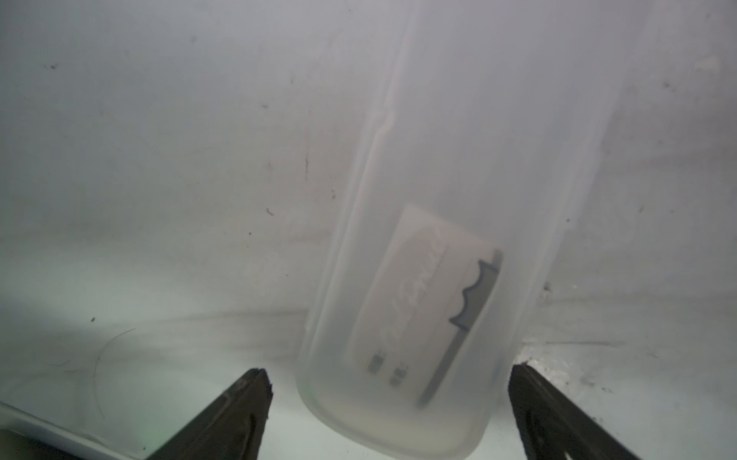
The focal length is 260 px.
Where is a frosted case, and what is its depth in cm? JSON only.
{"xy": [458, 159], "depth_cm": 9.9}
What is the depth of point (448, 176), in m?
0.10
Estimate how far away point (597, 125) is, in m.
0.09
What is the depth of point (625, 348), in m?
0.10
